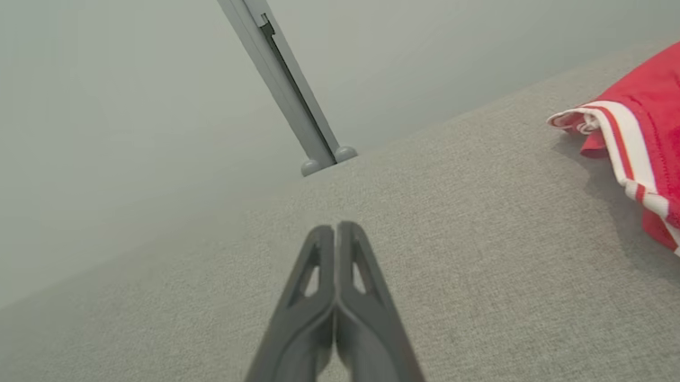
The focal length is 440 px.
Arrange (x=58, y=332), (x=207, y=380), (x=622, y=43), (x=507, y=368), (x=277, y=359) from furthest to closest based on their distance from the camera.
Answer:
(x=622, y=43) > (x=58, y=332) > (x=207, y=380) > (x=507, y=368) > (x=277, y=359)

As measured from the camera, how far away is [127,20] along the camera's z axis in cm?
71.9

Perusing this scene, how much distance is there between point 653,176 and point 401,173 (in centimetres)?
21.5

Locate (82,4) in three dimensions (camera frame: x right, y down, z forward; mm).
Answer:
(-425, -308, 708)

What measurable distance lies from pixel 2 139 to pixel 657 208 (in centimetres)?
103.1

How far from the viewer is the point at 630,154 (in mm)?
232

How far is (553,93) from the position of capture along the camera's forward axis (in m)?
0.425

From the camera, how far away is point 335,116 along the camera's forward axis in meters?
0.800

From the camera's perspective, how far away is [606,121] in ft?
0.829

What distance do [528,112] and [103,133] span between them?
750mm

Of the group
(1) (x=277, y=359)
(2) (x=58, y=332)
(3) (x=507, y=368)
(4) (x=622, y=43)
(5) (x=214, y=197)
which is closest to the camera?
(1) (x=277, y=359)

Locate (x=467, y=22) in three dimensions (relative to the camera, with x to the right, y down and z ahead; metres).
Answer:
(0.198, -0.267, 0.702)

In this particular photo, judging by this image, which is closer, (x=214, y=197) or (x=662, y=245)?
(x=662, y=245)

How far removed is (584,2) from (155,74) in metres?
0.706

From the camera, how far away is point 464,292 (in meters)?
0.264

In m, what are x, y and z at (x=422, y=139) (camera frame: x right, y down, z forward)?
(0.083, -0.054, 0.461)

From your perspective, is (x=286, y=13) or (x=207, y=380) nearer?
(x=207, y=380)

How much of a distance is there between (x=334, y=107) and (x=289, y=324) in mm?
734

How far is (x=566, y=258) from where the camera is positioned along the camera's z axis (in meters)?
0.255

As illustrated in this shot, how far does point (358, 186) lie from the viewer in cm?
42.2

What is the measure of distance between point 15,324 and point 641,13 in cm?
98.8

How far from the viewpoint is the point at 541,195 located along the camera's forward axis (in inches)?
12.00

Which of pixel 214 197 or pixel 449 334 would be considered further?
pixel 214 197
